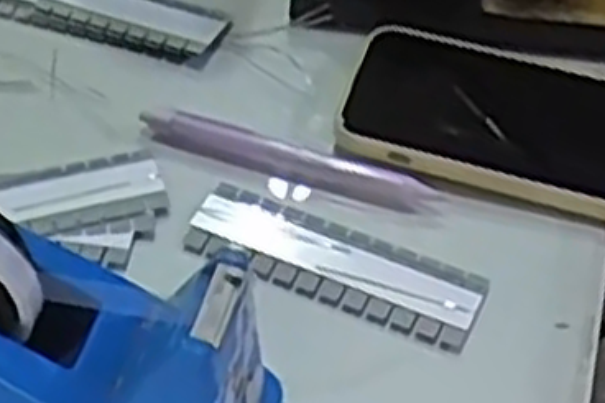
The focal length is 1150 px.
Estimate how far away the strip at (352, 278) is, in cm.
47.9
